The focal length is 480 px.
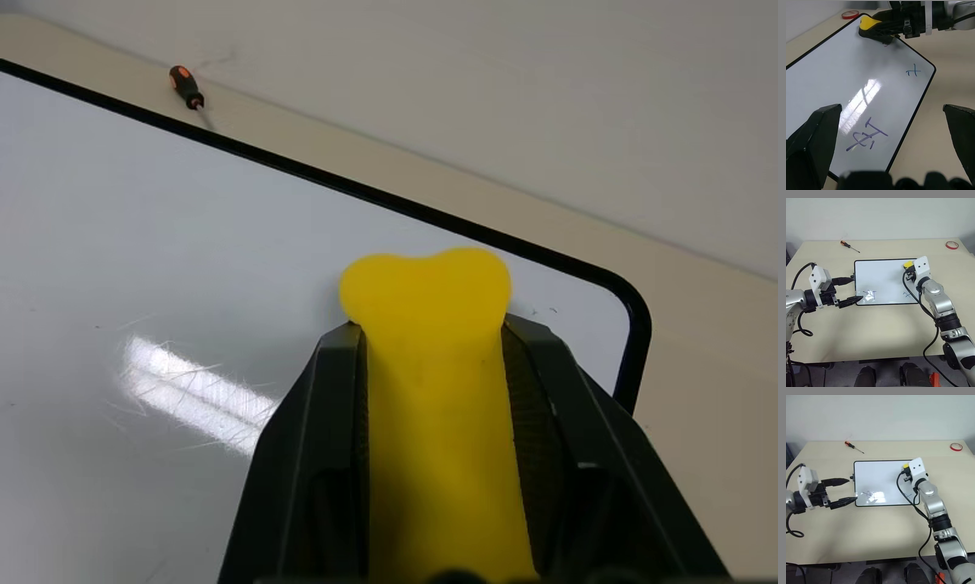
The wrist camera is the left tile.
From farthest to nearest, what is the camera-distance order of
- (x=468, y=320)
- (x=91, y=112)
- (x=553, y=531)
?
1. (x=91, y=112)
2. (x=468, y=320)
3. (x=553, y=531)

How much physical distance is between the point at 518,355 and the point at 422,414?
21 mm

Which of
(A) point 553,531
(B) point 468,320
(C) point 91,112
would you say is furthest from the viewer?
(C) point 91,112

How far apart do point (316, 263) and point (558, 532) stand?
9.0cm

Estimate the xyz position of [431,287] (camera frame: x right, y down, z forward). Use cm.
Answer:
(1.0, -0.1, 10.1)

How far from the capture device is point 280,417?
0.231 feet

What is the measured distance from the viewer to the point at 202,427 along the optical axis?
0.121 meters

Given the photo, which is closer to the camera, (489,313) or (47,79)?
(489,313)

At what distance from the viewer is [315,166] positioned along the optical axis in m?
0.152

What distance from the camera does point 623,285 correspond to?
0.434ft

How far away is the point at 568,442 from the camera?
0.211 feet

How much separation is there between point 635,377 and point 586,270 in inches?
1.23

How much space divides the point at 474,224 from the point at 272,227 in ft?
0.191

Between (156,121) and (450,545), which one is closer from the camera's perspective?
(450,545)

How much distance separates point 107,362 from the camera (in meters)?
0.127

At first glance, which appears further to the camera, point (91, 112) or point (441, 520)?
point (91, 112)

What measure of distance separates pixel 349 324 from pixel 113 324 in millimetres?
74

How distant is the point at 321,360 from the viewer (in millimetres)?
81

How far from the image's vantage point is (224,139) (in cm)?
15.3

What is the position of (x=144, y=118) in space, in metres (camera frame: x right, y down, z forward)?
(-0.078, -0.056, 0.155)

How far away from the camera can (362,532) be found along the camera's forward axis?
0.066 m

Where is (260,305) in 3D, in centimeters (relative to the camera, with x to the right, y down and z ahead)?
(-3.3, 0.4, 13.1)
